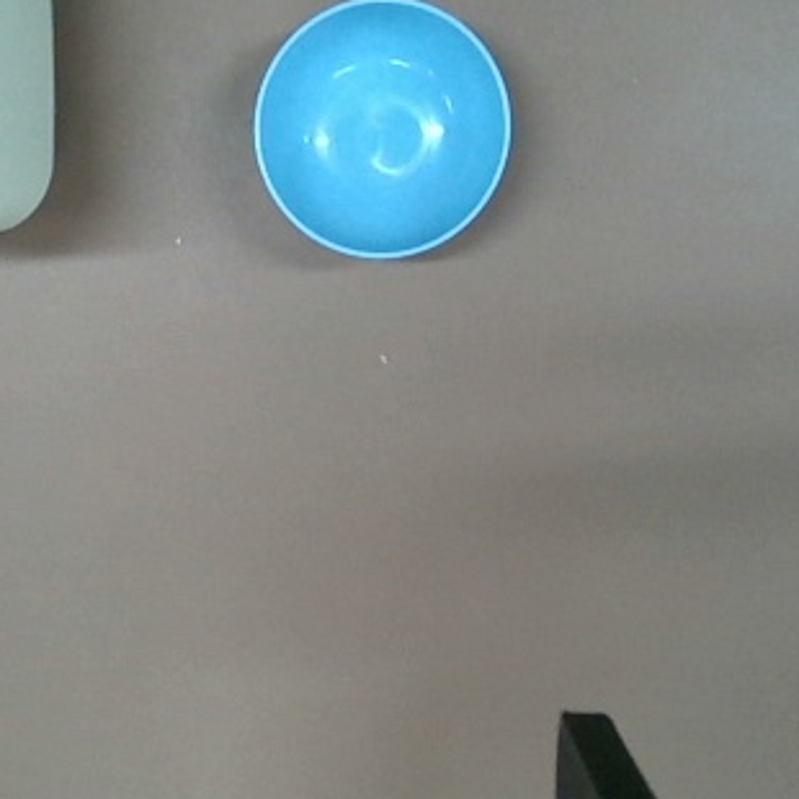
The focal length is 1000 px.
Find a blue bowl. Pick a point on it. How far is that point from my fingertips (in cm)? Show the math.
Where the fingertips would meet: at (262, 772), depth ≈ 16.4 cm
Blue bowl: at (382, 114), depth ≈ 55.3 cm
Forward = object depth - fingertip depth = 55.3 - 16.4 = 38.9 cm
Right of the fingertips ≈ 4.2 cm
Down from the fingertips ≈ -21.7 cm
Straight-line distance = √(forward² + right² + down²) = √(38.9² + 4.2² + (-21.7)²) = 44.7 cm
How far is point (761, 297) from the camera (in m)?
0.582
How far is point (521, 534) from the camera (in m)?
0.612
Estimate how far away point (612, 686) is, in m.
0.626
